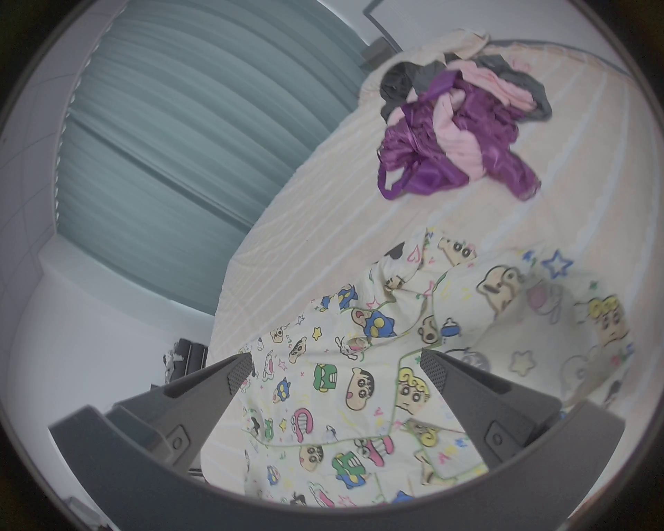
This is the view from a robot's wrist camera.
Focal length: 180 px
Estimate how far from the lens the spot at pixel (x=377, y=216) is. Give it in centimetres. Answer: About 30.5 centimetres.
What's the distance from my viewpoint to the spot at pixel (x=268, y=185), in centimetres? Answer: It's 130.9 centimetres away.
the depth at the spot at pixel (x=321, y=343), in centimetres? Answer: It's roughly 26.3 centimetres from the lens.
